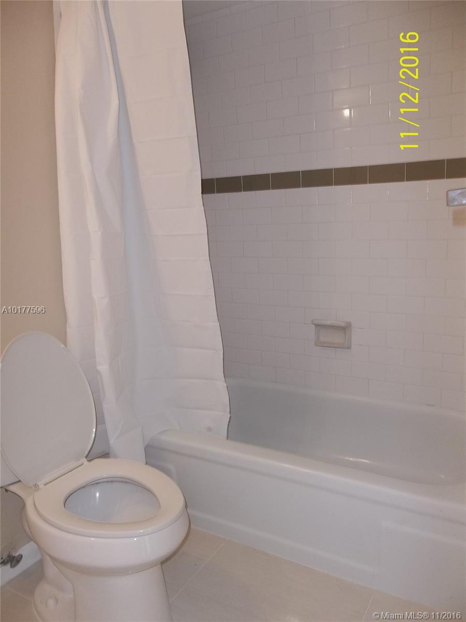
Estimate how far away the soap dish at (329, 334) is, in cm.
227.3
